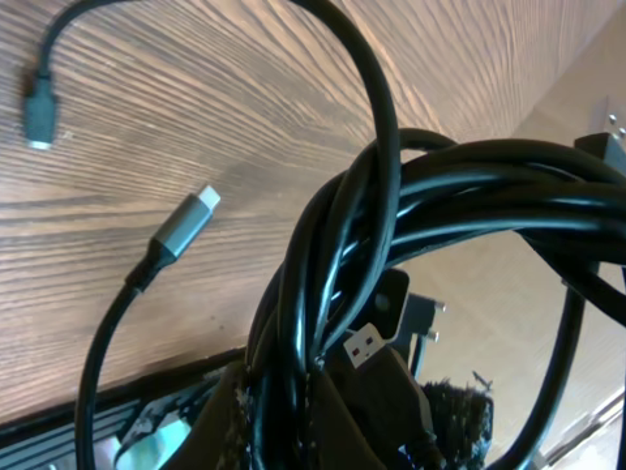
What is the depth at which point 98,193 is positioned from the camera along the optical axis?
221 mm

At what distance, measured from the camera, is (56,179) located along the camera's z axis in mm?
197

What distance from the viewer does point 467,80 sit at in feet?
1.624

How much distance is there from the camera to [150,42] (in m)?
0.188

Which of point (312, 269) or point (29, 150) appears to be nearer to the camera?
point (312, 269)

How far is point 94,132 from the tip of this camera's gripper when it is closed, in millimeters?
163

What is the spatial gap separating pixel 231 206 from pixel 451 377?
754mm

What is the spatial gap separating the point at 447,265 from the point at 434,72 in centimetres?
57.3

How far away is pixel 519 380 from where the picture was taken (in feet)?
2.783

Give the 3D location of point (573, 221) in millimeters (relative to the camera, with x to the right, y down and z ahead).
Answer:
(50, -3, 85)

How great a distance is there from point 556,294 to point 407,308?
70.7 cm

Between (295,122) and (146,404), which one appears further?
(146,404)

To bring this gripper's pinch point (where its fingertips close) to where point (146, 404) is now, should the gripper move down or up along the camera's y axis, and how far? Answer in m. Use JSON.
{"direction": "down", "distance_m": 0.125}

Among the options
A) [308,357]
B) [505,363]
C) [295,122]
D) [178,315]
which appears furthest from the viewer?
[505,363]

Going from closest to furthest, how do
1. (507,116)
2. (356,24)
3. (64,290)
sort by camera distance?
(64,290) → (356,24) → (507,116)

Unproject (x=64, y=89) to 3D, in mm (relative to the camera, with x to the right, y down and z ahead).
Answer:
(-106, -62, 172)

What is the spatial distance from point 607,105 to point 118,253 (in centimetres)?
88.1

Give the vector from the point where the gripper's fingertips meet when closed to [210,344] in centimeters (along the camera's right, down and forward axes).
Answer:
(-10.8, 8.8, 37.3)

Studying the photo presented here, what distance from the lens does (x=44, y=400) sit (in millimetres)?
309

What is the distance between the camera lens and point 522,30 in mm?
516

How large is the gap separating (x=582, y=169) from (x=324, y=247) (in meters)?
0.055

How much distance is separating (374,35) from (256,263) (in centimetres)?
22.5

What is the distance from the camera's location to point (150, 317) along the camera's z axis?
342 mm

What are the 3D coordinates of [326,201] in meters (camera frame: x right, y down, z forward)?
(0.003, -0.007, 0.085)

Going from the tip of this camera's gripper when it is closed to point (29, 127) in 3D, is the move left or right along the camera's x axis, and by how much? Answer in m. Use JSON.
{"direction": "left", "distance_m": 0.113}

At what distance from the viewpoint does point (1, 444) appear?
0.283 m

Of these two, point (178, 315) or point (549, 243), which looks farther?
point (178, 315)
